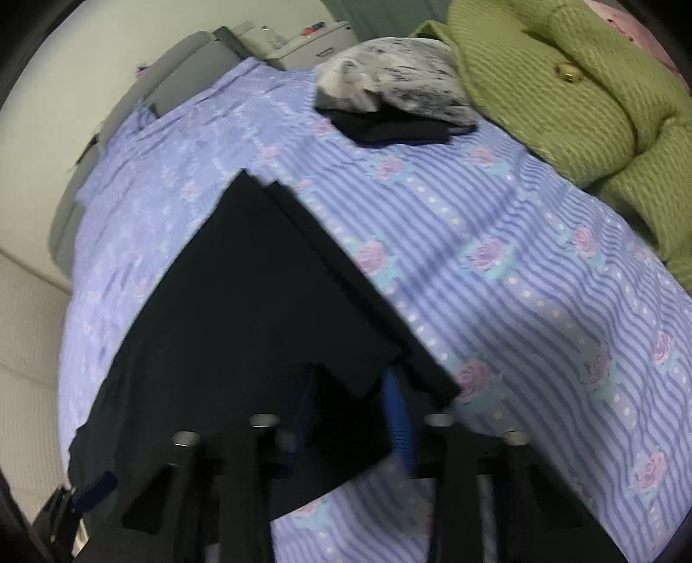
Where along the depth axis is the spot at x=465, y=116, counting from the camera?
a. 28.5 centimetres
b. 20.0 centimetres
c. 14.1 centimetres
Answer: c
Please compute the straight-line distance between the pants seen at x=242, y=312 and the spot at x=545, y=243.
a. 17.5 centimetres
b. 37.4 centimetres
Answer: a
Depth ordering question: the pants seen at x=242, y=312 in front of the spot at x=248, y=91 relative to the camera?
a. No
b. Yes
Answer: b
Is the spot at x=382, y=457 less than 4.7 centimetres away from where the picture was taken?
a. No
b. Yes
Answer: a
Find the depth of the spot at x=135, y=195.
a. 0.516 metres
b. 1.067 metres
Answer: a
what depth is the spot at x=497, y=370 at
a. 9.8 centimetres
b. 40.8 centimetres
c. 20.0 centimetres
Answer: a
